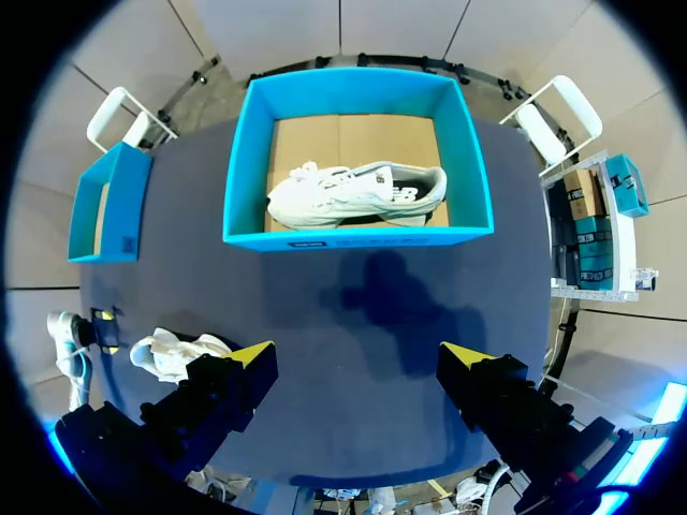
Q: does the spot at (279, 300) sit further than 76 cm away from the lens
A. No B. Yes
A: A
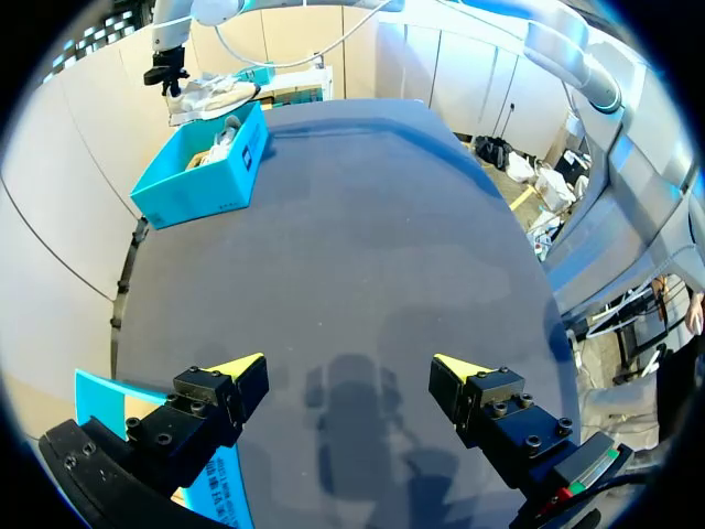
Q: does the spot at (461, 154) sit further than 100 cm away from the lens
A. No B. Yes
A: A
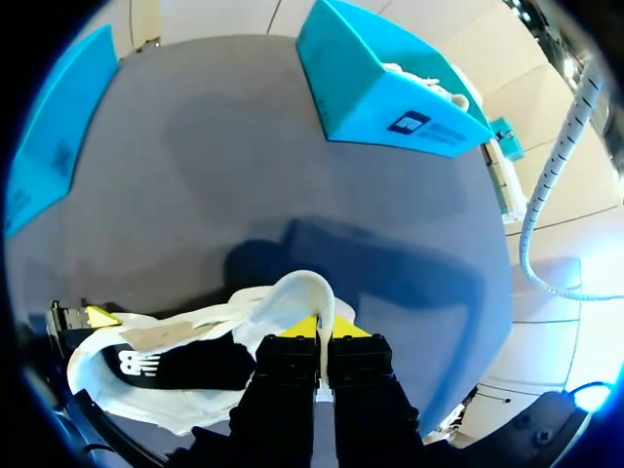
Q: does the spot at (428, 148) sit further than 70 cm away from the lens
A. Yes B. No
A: B
